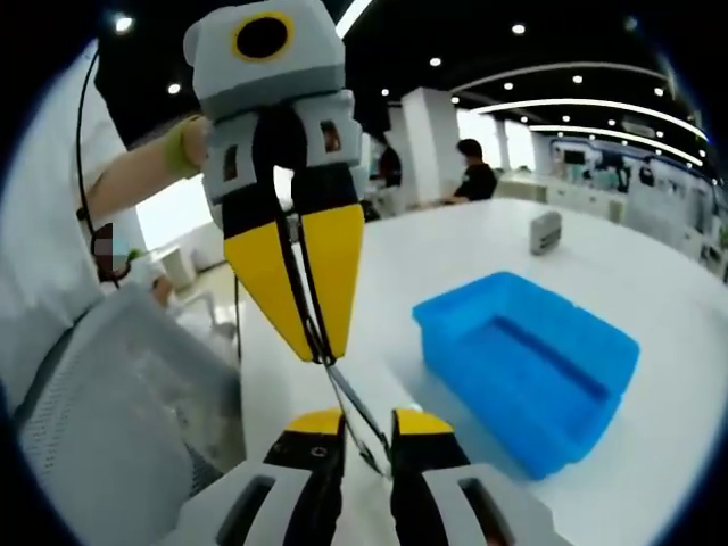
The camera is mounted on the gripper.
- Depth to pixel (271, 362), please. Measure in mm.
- It's about 240 mm away.
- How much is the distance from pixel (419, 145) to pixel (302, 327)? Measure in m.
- Straight line: 4.228 m.
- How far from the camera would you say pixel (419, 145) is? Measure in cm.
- 341.6 cm.
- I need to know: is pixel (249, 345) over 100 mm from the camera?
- yes
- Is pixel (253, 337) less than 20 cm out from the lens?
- no
